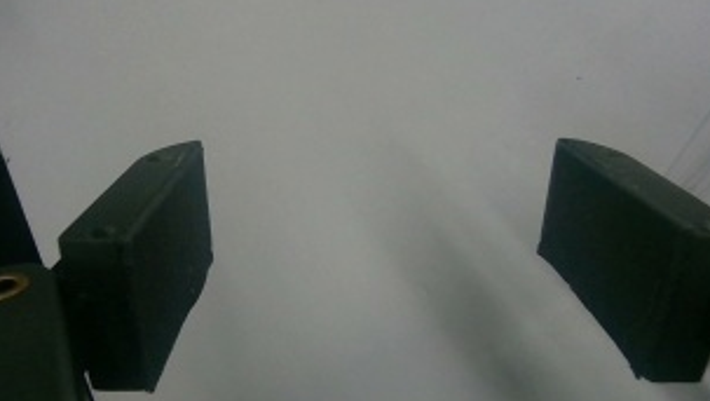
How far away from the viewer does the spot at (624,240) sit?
Somewhere near 0.084 m.

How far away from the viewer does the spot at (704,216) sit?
Somewhere near 0.075 m.

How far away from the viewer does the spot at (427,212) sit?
Somewhere near 0.161 m.

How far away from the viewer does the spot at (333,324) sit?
Somewhere near 0.153 m.

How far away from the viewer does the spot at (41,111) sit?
Somewhere near 0.215 m.

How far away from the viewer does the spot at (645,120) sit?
Somewhere near 0.159 m.

